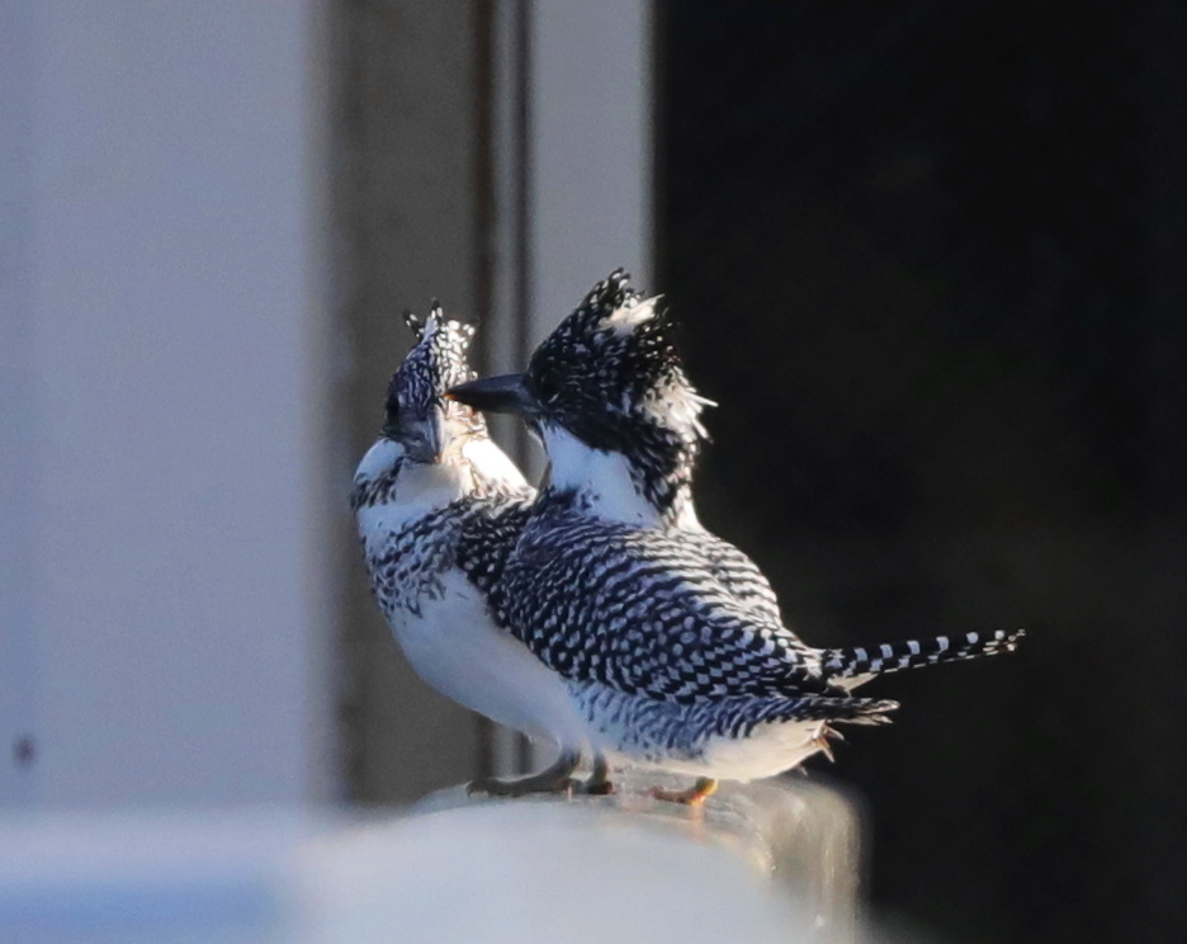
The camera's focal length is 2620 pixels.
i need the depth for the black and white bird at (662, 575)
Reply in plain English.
The scene depth at the black and white bird at (662, 575) is 1.48 metres.
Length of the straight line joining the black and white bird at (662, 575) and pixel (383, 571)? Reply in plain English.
Measured in 3D, the distance from the black and white bird at (662, 575) to pixel (383, 571) is 0.18 metres.
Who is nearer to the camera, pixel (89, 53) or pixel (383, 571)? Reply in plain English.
The nearer to the camera, of pixel (89, 53) and pixel (383, 571), is pixel (383, 571).
